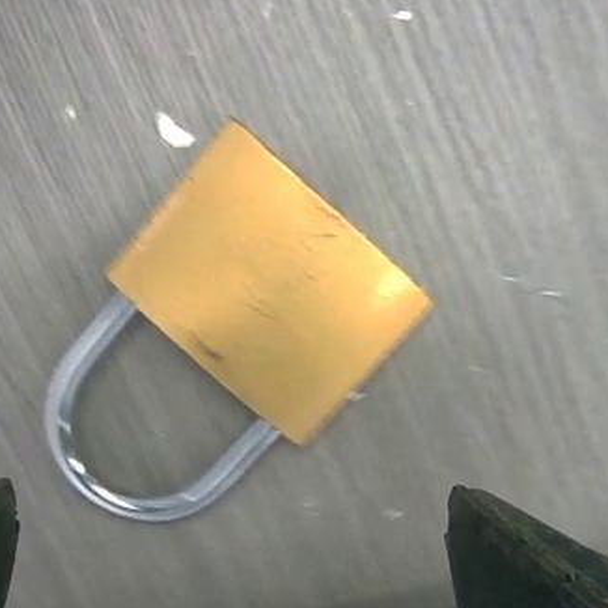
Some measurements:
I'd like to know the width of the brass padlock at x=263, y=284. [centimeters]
Something like 6.6 centimeters.
